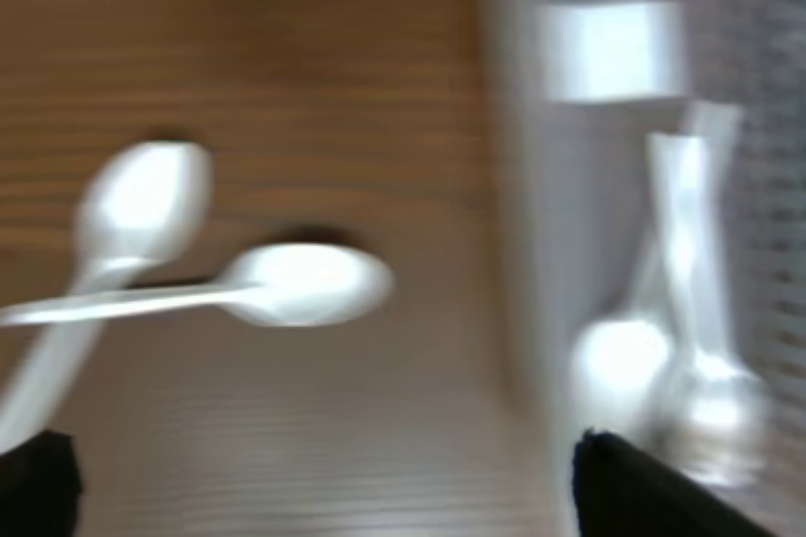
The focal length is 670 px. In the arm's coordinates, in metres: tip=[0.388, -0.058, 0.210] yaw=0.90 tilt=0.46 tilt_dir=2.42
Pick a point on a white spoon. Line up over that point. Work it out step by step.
White spoon: pixel (145, 197)
Going straight down, the gripper lands at: (303, 306)
Gap right in the picture ~ -0.071 m
Gap up in the picture ~ 0.049 m
Picture right, in the arm's axes = (cos(yaw), sin(yaw)) = (cos(0.90), sin(0.90)) = (0.622, 0.783)
Picture up, in the arm's axes = (-sin(yaw), cos(yaw)) = (-0.783, 0.622)
Move = gap right * picture right + gap up * picture up = -0.071 * (0.622, 0.783) + 0.049 * (-0.783, 0.622) = (-0.083, -0.025) m
Goal = tip + move = (0.388, -0.058) + (-0.083, -0.025) = (0.305, -0.083) m
Distance to move = sqrt((-0.083)**2 + (-0.025)**2) = 0.087 m
Lined up to begin with (within 0.02 m)? 0.087 >= 0.02, so no
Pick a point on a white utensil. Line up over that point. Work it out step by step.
White utensil: pixel (716, 445)
Going straight down, the gripper lands at: (303, 306)
Gap right in the picture ~ 0.197 m
Gap up in the picture ~ -0.065 m
Picture right, in the arm's axes = (cos(yaw), sin(yaw)) = (cos(0.90), sin(0.90)) = (0.622, 0.783)
Picture up, in the arm's axes = (-sin(yaw), cos(yaw)) = (-0.783, 0.622)
Move = gap right * picture right + gap up * picture up = 0.197 * (0.622, 0.783) + (-0.065) * (-0.783, 0.622) = (0.173, 0.114) m
Goal = tip + move = (0.388, -0.058) + (0.173, 0.114) = (0.561, 0.056) m
Distance to move = sqrt(0.173**2 + 0.114**2) = 0.207 m
Lined up to begin with (within 0.02 m)? 0.207 >= 0.02, so no
